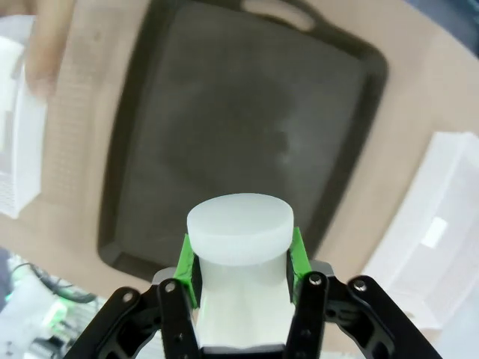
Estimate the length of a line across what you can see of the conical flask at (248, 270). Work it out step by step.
Real size ≈ 4.1 cm
Edge pixels: (201, 271), (285, 270)
Apparent size = √((285 - 201)² + (271 - 270)²) = 84 px
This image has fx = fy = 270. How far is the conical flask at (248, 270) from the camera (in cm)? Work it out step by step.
Depth = focal length × real size / apparent size = 270 × 4.1 / 84 = 13.2 cm
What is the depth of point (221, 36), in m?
0.283
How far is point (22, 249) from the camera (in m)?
0.385
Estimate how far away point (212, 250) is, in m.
0.118
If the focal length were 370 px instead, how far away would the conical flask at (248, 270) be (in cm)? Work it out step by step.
Depth = focal length × real size / apparent size = 370 × 4.1 / 84 = 18.1 cm
